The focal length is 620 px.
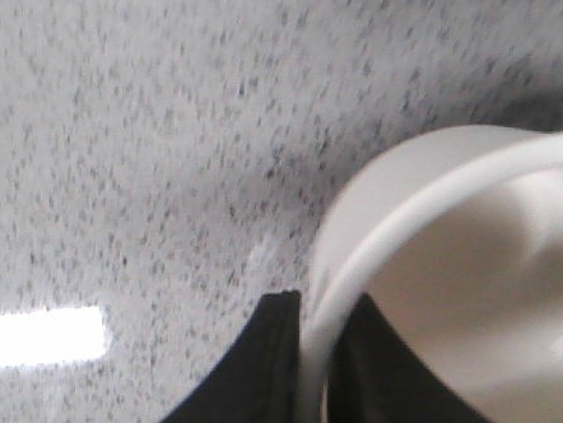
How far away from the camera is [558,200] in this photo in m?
0.177

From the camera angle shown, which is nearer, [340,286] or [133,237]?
[340,286]

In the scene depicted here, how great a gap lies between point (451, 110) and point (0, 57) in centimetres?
16.5

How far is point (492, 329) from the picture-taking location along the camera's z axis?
0.190 meters

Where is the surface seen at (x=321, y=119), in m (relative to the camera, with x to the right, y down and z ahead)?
(0.013, -0.030, 0.201)

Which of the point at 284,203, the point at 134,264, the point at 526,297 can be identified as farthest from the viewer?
the point at 134,264

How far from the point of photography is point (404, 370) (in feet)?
0.290

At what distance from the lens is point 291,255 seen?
209 millimetres

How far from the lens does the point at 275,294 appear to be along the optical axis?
0.118 meters

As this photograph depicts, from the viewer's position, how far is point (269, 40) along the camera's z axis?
203 mm

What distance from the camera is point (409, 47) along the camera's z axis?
19.0 centimetres

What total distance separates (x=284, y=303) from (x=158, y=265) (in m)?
0.119

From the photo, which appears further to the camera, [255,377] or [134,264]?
[134,264]

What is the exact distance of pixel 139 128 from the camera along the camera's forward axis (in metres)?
0.222

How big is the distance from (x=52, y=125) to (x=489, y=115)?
153 millimetres

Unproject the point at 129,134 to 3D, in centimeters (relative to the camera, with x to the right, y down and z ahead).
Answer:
(-5.4, -2.7, 22.3)

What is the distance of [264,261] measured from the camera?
212 millimetres

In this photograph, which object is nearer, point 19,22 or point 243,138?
point 243,138

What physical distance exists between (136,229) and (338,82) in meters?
0.089

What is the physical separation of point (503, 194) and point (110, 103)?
13.7 cm

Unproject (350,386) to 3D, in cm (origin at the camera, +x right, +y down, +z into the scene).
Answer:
(1.0, 2.5, 9.0)

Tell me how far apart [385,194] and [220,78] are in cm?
7.4

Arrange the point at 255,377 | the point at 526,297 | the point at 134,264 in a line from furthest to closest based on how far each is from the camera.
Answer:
the point at 134,264, the point at 526,297, the point at 255,377
